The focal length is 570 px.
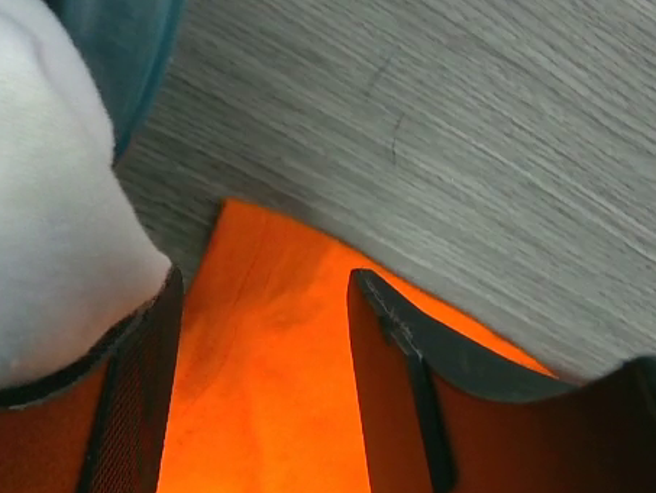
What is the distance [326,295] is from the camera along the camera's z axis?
0.595ft

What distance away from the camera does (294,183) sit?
0.170m

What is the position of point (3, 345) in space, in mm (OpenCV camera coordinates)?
(-47, 14, 79)

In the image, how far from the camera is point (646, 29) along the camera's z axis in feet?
0.600

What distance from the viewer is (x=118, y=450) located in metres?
0.084

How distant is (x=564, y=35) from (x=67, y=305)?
16.3 centimetres

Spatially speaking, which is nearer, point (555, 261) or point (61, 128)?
point (61, 128)

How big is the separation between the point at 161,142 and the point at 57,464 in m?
0.112

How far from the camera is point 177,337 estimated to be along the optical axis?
138 mm

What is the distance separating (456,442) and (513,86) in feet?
0.453

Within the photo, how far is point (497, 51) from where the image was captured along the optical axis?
0.568 ft

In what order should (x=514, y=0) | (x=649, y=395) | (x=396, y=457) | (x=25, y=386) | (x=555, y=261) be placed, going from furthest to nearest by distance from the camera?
1. (x=555, y=261)
2. (x=514, y=0)
3. (x=396, y=457)
4. (x=25, y=386)
5. (x=649, y=395)

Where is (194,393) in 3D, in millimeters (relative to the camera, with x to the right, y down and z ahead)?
(-42, 46, 180)

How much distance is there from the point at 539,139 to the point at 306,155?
76 millimetres

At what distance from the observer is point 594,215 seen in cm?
19.7

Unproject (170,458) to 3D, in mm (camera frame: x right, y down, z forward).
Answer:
(-51, 68, 184)

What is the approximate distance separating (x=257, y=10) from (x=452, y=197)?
0.083m

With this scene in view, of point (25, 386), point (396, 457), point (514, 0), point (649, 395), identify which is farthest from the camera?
point (514, 0)

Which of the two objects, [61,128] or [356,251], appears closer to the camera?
[61,128]

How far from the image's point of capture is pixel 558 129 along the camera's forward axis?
0.607 feet

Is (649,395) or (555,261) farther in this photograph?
(555,261)

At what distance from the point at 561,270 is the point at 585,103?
0.182 feet

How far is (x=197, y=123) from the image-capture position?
0.519 ft
